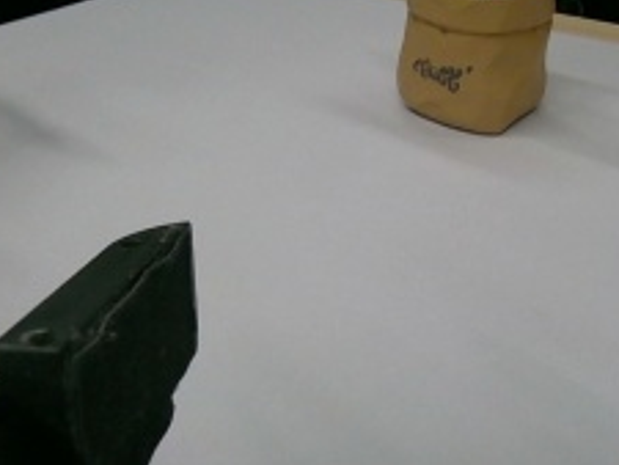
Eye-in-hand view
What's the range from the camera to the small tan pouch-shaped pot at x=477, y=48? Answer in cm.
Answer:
29.1
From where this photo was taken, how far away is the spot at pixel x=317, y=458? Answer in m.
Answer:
0.182
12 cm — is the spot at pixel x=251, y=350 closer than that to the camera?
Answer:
No.
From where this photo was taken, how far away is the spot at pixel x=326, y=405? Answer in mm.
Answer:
196
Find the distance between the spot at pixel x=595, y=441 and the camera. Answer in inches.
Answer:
6.7
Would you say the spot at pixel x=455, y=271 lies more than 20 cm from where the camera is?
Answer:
Yes.
